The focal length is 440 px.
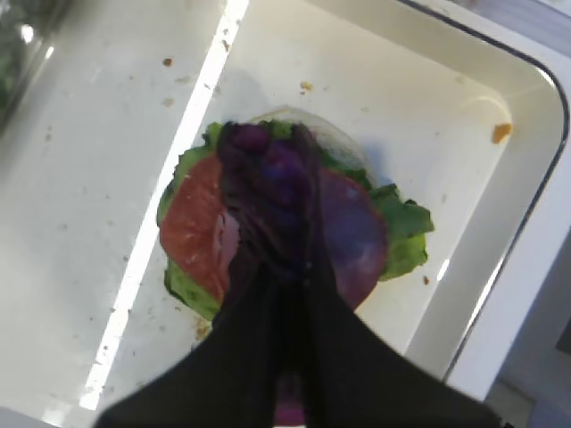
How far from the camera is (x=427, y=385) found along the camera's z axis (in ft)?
0.205

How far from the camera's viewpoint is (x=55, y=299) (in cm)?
20.7

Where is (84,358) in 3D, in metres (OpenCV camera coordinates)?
(-0.097, 0.079, 0.212)

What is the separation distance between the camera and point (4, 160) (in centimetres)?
19.6

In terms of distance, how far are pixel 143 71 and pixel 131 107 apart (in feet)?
0.054

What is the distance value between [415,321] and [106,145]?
16.7 cm

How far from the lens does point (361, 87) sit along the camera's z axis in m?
0.197

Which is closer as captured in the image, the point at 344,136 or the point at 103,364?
the point at 344,136

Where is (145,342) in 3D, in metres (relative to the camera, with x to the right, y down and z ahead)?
(-0.068, 0.072, 0.212)

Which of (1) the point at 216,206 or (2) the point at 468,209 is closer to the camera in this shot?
(1) the point at 216,206

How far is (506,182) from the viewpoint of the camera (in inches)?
7.73

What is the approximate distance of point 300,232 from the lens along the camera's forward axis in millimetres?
101

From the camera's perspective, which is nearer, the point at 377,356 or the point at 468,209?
the point at 377,356

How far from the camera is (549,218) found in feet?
0.682

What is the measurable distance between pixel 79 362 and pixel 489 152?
21.8 cm

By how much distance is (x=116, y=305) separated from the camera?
0.208m

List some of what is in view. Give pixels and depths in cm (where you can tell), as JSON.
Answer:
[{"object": "red slice", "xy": [189, 227], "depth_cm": 17.7}, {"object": "cabbage", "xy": [268, 170]}]

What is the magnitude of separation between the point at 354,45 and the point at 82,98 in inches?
4.79
